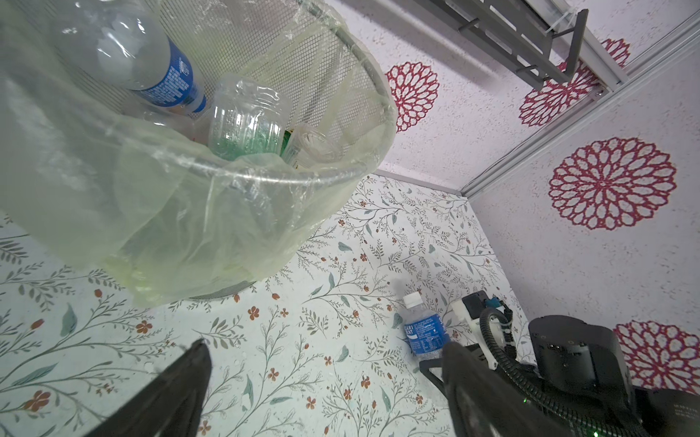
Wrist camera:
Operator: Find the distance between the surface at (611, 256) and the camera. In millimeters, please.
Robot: 554 millimeters
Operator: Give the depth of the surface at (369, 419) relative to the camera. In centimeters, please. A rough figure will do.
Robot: 34 centimeters
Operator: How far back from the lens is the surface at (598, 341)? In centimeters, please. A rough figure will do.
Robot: 24 centimeters
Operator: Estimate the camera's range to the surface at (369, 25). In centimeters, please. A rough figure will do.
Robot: 41 centimeters
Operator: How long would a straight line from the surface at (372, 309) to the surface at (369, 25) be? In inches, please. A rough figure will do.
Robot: 18 inches
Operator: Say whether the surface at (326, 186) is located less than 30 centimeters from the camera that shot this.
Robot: yep
